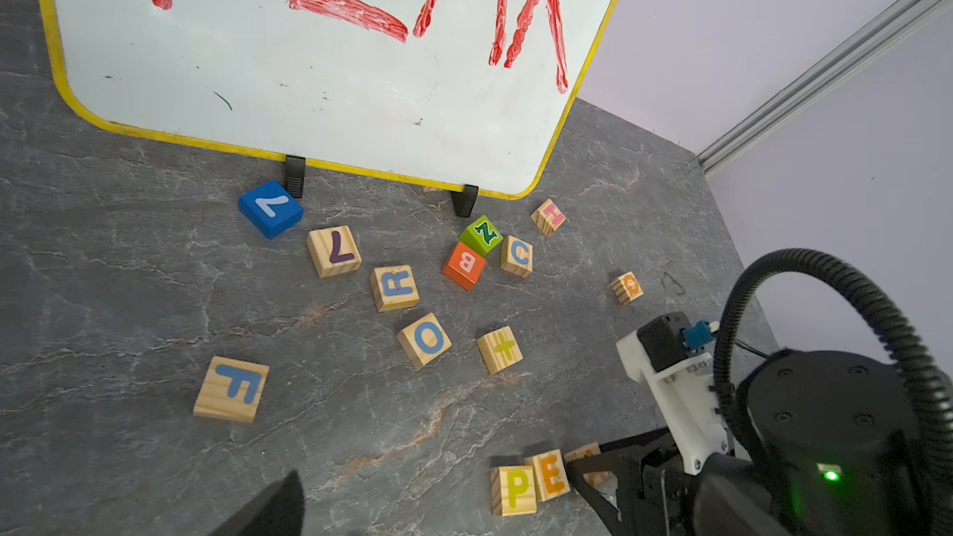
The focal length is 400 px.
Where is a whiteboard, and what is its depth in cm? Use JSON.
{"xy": [205, 64], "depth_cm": 25.5}
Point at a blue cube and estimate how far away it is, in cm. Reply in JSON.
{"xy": [269, 204], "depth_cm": 28.9}
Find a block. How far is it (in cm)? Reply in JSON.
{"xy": [233, 381], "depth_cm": 23.5}
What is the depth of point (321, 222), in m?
0.32
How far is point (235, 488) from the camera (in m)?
0.23
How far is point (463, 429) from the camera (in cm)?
31.4
